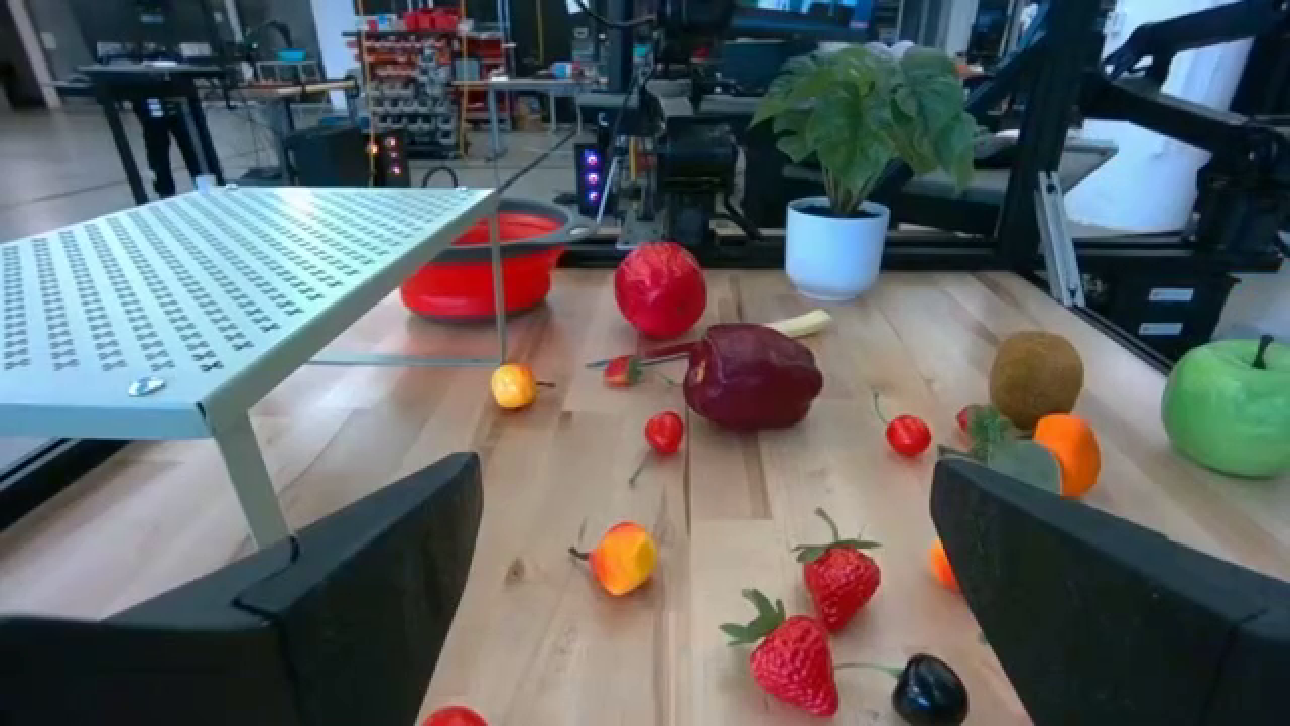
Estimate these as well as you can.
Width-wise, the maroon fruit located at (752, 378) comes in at 8.3 cm.
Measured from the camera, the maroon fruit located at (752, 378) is 41.7 cm away.
